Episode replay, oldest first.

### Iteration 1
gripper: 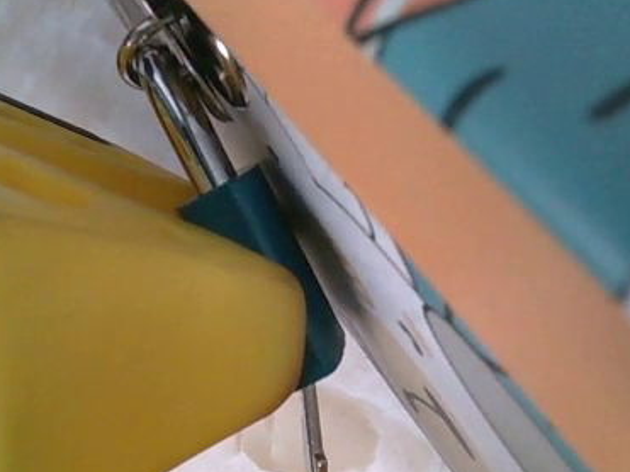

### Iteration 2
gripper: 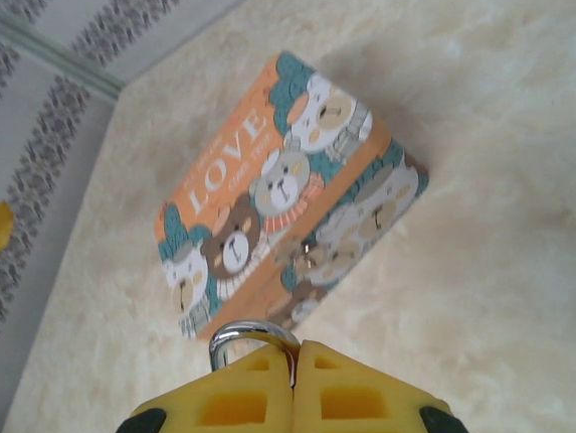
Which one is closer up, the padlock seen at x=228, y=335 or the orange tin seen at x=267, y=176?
the padlock
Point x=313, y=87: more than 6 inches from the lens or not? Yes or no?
yes
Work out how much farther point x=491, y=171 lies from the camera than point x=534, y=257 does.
1.2 inches
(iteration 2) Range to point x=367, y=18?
13.6 inches
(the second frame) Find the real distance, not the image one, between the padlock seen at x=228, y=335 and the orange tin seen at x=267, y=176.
6.1 inches
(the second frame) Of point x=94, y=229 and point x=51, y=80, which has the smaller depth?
point x=94, y=229
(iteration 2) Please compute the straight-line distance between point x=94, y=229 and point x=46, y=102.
12.6 inches
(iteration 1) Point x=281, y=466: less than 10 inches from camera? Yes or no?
yes
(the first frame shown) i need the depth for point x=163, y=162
8.1 inches
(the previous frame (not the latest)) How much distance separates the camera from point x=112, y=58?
9.1 inches
